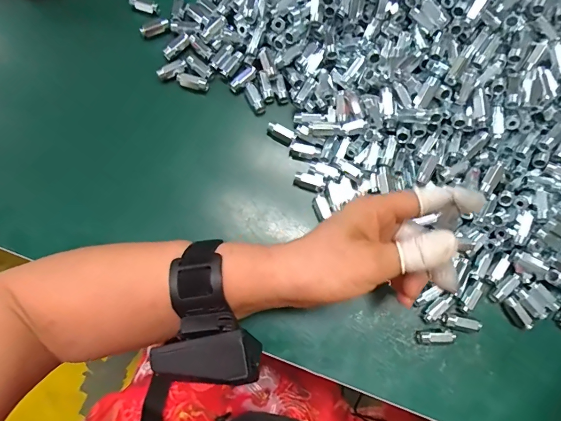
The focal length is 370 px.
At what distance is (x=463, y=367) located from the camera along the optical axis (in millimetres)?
298

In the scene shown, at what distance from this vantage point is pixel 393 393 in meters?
0.292

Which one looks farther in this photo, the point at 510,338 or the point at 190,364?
the point at 510,338

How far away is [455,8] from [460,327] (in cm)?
25.8

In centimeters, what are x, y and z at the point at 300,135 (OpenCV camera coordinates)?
(1.8, -6.8, 33.6)

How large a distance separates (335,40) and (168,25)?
0.515ft

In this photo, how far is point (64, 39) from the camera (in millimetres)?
457

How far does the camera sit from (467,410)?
0.288m

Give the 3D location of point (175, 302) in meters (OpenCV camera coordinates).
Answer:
(-0.068, 0.060, 0.240)

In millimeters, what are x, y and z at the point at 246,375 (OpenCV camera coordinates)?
(-21, 100, 226)

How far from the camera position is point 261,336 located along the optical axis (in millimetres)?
296

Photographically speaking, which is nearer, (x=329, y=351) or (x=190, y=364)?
(x=190, y=364)

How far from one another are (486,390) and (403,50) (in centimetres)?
28.5

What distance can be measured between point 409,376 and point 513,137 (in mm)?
215

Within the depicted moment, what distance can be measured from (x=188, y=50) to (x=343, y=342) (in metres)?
0.296

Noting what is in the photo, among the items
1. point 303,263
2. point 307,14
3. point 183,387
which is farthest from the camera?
point 183,387

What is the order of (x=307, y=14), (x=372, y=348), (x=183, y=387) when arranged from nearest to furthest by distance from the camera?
1. (x=372, y=348)
2. (x=307, y=14)
3. (x=183, y=387)

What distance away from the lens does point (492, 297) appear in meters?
0.307

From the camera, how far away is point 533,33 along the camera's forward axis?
1.014ft

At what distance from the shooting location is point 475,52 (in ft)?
1.004

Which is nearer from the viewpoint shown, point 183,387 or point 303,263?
point 303,263

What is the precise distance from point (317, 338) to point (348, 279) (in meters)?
0.101

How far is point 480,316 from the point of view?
0.999 ft
